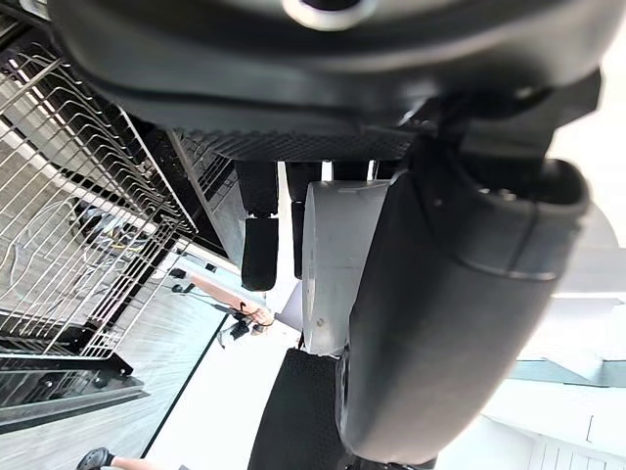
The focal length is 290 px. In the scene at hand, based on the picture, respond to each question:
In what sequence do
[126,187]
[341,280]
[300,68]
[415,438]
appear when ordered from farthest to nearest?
[126,187] → [341,280] → [415,438] → [300,68]

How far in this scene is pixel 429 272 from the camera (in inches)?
1.94

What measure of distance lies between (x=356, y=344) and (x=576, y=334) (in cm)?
9.0

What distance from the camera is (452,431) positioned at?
6.9cm

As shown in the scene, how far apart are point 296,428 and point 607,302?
4.95 inches

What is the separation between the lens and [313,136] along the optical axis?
0.074 meters

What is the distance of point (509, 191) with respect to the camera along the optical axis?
44 millimetres

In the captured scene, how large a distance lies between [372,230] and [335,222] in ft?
0.041

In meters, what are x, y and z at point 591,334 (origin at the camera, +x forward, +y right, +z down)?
(0.107, 0.097, 0.031)

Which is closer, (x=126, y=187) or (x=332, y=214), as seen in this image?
(x=332, y=214)

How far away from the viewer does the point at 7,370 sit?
371mm

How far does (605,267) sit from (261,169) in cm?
13.4

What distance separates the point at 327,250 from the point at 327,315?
2.2 centimetres

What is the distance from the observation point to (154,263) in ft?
2.390

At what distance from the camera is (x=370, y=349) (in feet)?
0.212

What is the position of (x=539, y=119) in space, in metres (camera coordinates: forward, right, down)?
(0.045, 0.033, -0.020)

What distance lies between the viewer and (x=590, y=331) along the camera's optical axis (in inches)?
4.18

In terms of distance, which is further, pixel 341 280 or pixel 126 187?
pixel 126 187

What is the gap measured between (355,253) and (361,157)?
30mm

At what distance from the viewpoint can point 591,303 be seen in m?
0.098

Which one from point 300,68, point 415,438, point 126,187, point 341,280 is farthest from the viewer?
point 126,187

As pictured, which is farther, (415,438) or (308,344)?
(308,344)

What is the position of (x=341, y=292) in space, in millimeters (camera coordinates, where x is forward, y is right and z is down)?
(94, 5, 14)
